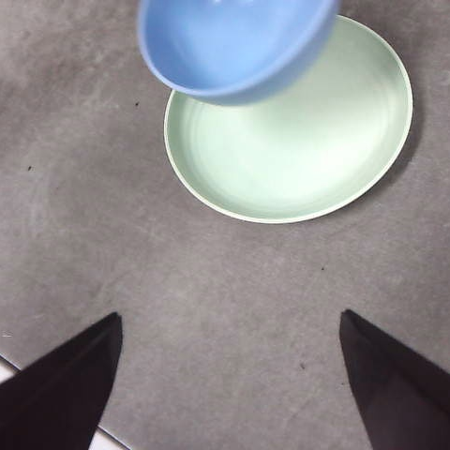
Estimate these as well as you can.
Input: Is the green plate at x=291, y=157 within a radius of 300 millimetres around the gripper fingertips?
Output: Yes.
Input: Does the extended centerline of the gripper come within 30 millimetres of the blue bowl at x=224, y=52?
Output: No.
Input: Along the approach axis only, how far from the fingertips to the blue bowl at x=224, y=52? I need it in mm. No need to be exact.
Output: Roughly 235 millimetres.
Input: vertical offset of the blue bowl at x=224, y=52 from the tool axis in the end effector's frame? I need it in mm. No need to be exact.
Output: Up by 77 millimetres.
